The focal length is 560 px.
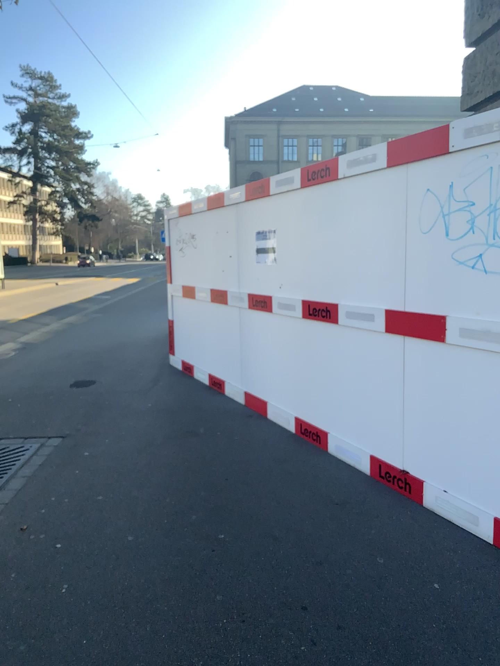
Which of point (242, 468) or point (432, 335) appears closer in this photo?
point (432, 335)

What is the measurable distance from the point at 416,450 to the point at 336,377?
2.97 ft

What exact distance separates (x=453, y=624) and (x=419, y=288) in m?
1.72

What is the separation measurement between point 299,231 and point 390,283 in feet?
3.81

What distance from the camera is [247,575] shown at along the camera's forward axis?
8.51 ft

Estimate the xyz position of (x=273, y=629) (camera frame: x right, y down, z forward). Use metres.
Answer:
(0.10, 1.21, 2.22)

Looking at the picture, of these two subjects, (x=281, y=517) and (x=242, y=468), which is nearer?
(x=281, y=517)

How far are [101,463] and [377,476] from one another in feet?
6.41

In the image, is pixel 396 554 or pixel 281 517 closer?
pixel 396 554

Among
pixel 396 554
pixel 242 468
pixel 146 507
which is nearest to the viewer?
pixel 396 554

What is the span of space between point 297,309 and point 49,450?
224 cm

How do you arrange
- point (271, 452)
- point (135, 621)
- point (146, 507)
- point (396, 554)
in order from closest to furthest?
point (135, 621) < point (396, 554) < point (146, 507) < point (271, 452)

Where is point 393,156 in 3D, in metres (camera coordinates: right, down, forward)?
(0.84, -0.99, 3.24)

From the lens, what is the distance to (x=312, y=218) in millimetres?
4184

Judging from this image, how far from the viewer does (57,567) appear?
107 inches

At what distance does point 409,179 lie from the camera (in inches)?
125

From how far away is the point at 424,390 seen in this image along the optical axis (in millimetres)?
3215

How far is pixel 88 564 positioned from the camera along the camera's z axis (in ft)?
8.95

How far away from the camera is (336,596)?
242 cm

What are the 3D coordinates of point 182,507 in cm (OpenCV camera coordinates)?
(-40, 108, 331)

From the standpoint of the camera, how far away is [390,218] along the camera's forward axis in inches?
133

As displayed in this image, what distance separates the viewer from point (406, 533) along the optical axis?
9.61 feet

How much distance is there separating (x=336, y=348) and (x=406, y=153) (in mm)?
1463
